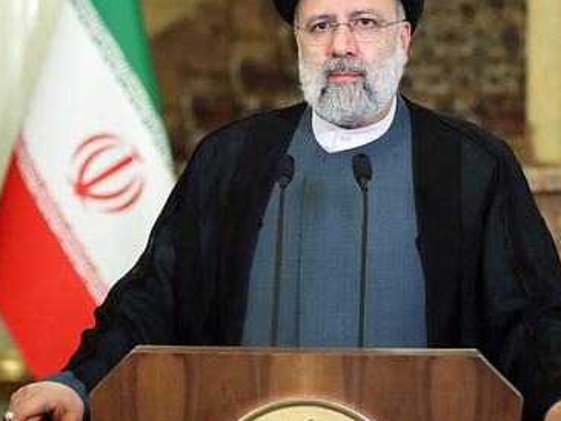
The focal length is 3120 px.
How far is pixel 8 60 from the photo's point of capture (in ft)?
30.4

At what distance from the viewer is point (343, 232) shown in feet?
17.2

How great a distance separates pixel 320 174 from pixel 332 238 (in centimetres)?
21

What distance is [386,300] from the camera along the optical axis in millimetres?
5194

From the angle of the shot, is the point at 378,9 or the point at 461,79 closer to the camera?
the point at 378,9

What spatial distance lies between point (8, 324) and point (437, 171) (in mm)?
3172

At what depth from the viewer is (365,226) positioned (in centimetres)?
521

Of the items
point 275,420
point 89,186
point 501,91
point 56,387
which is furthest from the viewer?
point 501,91

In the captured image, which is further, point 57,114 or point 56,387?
point 57,114

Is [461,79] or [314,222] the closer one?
[314,222]

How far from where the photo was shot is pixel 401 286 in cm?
519

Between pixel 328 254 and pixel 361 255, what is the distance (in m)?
0.06

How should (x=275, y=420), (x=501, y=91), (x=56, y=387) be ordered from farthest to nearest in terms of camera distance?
(x=501, y=91), (x=56, y=387), (x=275, y=420)

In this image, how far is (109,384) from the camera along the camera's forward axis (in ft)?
13.3

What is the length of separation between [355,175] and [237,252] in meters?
0.25

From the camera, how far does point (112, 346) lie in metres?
5.10

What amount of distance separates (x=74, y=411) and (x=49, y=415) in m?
0.07

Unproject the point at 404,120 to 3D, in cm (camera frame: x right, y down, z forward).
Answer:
(22, -16, 554)

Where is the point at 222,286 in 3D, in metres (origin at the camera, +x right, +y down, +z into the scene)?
(-0.10, 0.13, 5.32)

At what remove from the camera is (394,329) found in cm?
522

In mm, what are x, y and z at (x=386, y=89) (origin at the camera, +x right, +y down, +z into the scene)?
(181, -206, 5338)

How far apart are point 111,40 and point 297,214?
10.5 feet

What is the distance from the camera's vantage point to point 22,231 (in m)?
8.32
